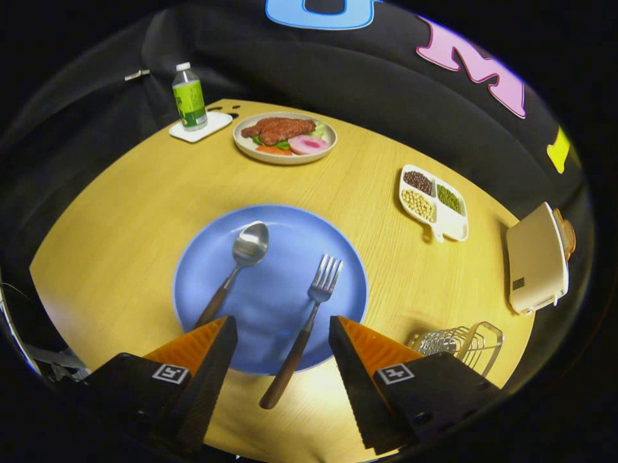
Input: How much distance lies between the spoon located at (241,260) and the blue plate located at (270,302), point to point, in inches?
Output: 2.4 in
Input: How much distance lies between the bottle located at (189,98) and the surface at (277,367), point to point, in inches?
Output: 21.6 in
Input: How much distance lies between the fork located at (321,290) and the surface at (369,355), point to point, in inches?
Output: 5.1 in
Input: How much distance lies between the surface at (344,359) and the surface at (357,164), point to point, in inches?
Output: 14.6 in
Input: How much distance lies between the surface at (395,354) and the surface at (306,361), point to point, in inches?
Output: 4.0 in
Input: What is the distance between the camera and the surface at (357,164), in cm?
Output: 38.0 cm
